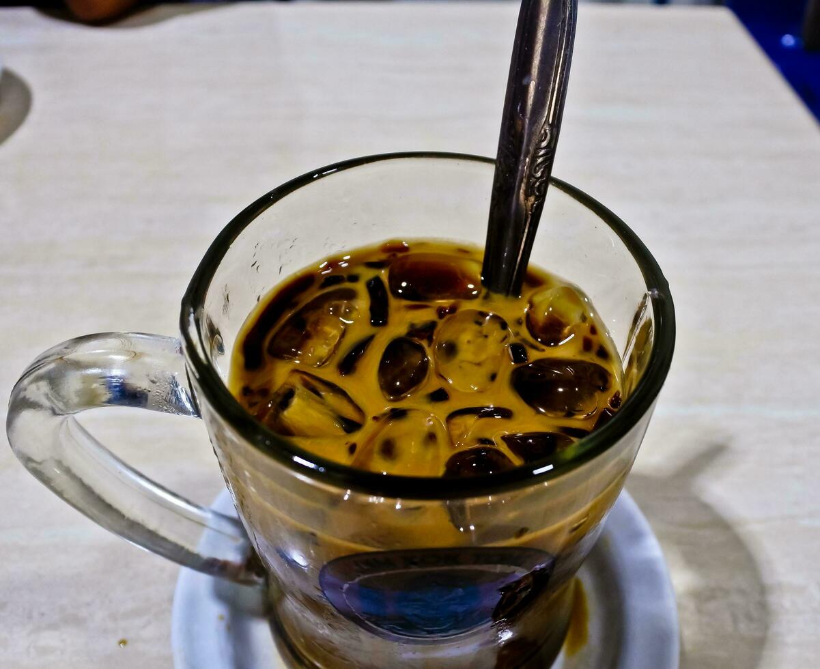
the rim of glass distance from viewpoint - 7.5 inches
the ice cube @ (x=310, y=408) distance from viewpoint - 9.0 inches
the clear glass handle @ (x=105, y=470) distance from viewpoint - 9.5 inches
